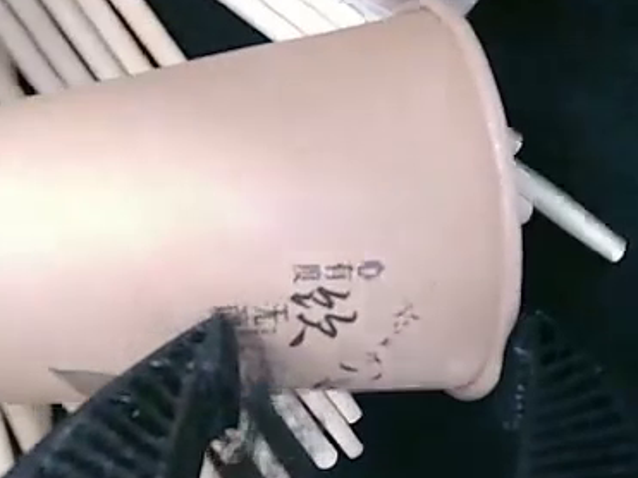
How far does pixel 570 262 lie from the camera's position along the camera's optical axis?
0.19 m

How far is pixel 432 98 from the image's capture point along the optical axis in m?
0.12

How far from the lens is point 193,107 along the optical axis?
0.427 ft

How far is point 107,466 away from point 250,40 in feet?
0.35

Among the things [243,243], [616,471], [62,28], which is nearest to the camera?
[616,471]

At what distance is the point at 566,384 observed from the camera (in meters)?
0.11

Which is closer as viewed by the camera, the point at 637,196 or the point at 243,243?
the point at 243,243

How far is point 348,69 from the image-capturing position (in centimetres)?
12.7

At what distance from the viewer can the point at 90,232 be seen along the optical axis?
0.425 feet

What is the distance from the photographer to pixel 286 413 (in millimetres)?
181

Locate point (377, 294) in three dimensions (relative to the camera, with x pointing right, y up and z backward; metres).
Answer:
(0.009, -0.009, -0.126)

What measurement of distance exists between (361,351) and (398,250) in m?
0.02

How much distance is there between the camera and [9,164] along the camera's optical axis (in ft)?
0.44

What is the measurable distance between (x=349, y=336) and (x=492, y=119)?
4.2 centimetres

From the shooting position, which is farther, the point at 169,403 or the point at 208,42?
the point at 208,42

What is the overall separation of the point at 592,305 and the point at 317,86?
3.92 inches

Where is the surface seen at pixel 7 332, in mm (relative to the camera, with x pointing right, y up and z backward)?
(-55, -17, -137)

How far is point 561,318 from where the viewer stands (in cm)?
18.9

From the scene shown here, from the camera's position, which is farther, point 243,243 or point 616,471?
point 243,243

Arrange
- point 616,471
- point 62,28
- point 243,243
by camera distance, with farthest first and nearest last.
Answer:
point 62,28 → point 243,243 → point 616,471

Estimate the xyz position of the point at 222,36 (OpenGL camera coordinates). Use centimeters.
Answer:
(-2.2, 4.6, -17.5)

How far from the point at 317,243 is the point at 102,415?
4.2 cm
